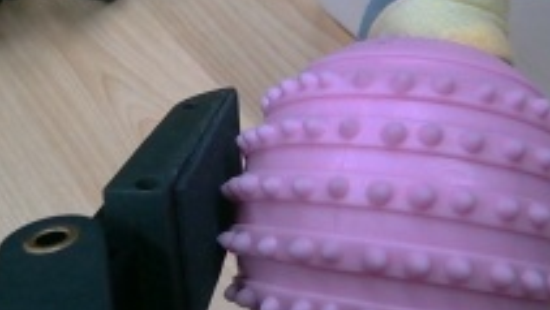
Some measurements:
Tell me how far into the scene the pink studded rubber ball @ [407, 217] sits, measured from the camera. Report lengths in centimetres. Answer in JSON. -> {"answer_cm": 5.9}
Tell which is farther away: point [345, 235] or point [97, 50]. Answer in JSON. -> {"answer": "point [97, 50]"}
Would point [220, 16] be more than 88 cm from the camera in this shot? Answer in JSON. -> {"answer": false}
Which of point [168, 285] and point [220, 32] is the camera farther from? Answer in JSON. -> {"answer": "point [220, 32]"}
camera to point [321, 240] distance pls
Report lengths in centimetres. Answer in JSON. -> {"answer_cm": 6.1}
